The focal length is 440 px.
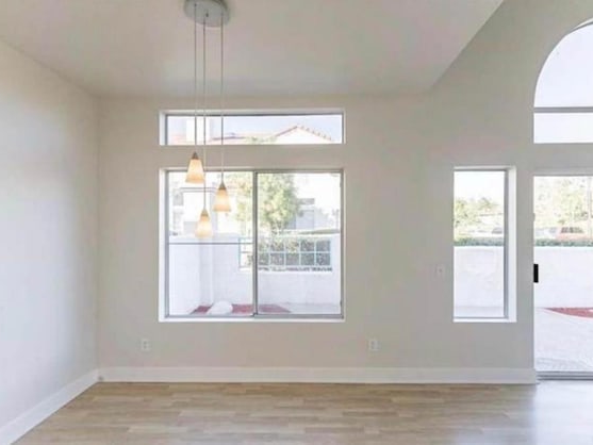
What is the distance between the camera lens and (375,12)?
280 cm

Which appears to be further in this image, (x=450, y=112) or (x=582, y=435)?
(x=450, y=112)

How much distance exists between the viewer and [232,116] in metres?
4.64

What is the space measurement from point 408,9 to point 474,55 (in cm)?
194

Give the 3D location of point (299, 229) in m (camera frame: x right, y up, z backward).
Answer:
(0.04, -0.07, -4.62)

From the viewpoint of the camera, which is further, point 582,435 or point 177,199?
point 177,199

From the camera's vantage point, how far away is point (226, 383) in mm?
4379

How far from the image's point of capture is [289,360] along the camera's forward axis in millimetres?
4448

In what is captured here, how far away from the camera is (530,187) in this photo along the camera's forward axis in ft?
14.1

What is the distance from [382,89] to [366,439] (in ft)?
10.1

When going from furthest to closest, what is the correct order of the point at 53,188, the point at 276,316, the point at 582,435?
the point at 276,316, the point at 53,188, the point at 582,435

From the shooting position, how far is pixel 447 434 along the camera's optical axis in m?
3.27

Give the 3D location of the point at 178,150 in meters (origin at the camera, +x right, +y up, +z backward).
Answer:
(-1.20, 0.73, -4.52)

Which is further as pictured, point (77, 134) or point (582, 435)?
point (77, 134)

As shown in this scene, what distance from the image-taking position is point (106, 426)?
3530 millimetres

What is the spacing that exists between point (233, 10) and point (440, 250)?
290 centimetres

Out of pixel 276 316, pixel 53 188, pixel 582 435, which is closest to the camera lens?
pixel 582 435

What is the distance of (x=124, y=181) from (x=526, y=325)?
430cm

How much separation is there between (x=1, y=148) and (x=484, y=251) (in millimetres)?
4320

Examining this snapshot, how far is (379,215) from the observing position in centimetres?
438

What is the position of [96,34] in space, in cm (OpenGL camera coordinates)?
(-139, 131, -312)

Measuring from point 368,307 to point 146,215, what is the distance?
244 cm

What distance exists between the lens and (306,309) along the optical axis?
460 centimetres
